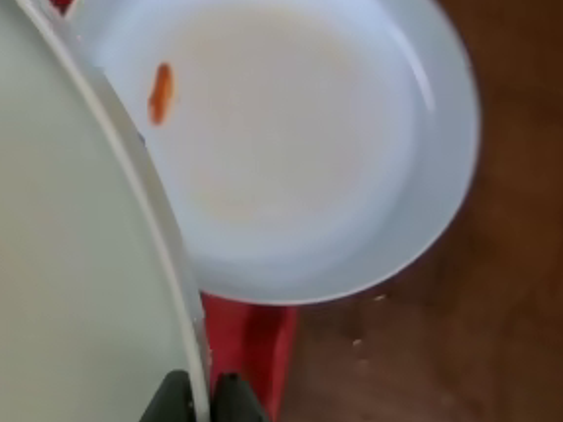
- measured depth of the tray located at [254, 350]: 270 mm
- estimated depth of the spot at pixel [201, 373]: 86 mm
- the spot at pixel [108, 232] distance to camera: 92 mm
- straight-line distance the spot at pixel [214, 169] to the tray located at [254, 350]: 80 mm
- measured depth of the spot at pixel [177, 397]: 82 mm
- farther object (the spot at pixel [214, 169] | the spot at pixel [473, 20]): The spot at pixel [473, 20]
- sensor-to-spot at pixel [342, 260] distance: 283 mm
- distance from camera to the spot at pixel [250, 248]: 283 mm
